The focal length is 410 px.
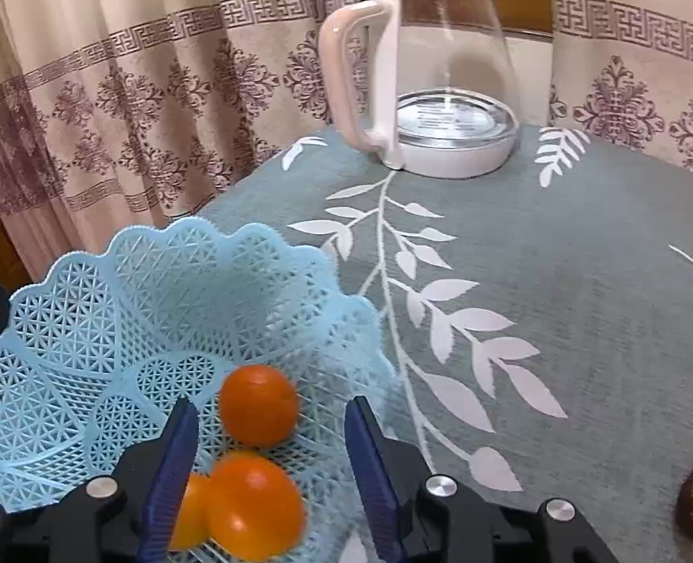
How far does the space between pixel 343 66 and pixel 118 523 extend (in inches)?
12.73

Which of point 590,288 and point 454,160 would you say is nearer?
point 590,288

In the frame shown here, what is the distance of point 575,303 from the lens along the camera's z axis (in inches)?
9.45

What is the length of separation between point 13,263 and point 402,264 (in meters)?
1.787

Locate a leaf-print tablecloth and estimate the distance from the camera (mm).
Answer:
(577,330), 225 mm

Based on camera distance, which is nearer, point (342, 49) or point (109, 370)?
point (109, 370)

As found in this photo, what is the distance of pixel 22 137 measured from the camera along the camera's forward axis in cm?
96.8

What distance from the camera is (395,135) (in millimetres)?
358

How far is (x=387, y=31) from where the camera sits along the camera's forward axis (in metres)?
0.297

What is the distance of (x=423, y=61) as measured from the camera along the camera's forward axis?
1.069 ft

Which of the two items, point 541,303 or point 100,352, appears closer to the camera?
point 100,352

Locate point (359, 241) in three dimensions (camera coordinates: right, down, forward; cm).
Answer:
(1.0, -2.9, 29.9)

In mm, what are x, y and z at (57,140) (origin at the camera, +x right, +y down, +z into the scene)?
(-787, -415, 898)

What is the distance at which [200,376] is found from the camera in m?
0.217

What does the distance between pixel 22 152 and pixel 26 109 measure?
0.149 meters

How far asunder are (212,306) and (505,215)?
0.768 feet

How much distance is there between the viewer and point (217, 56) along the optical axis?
0.606m

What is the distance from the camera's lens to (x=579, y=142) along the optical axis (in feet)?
1.314
